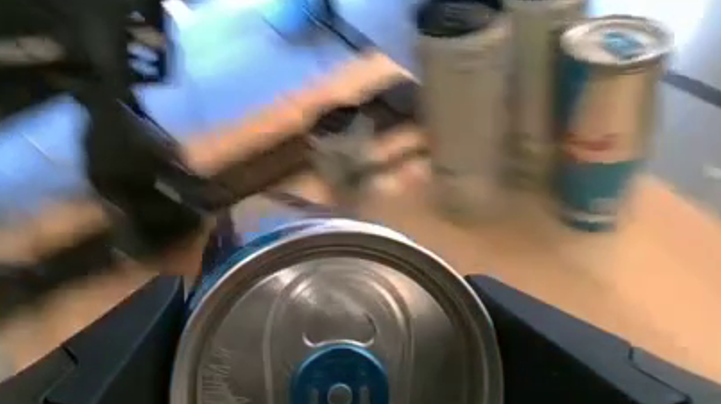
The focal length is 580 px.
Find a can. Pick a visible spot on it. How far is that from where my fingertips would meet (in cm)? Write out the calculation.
Where the fingertips would meet: at (341, 294), depth ≈ 10.9 cm
Can: at (339, 381), depth ≈ 8.4 cm
Forward = object depth - fingertip depth = 8.4 - 10.9 = -2.5 cm
Right of the fingertips ≈ -0.3 cm
Down from the fingertips ≈ 0.8 cm
Straight-line distance = √(forward² + right² + down²) = √((-2.5)² + (-0.3)² + 0.8²) = 2.6 cm
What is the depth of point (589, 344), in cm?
7.5
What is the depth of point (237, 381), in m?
0.084
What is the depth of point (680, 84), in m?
1.925
